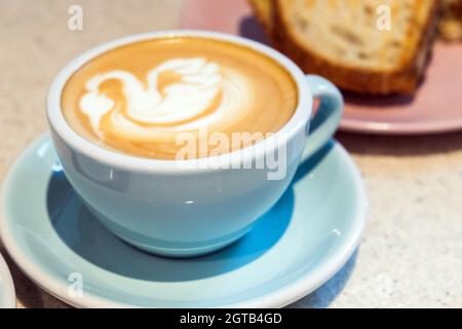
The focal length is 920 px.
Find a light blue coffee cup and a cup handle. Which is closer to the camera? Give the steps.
Light blue coffee cup: at (193, 183), depth ≈ 32.1 cm
Cup handle: at (323, 114), depth ≈ 40.3 cm
Comparison: 32.1 < 40.3
Closer: light blue coffee cup
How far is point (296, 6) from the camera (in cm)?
49.3
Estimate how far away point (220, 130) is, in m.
0.346
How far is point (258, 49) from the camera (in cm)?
38.9
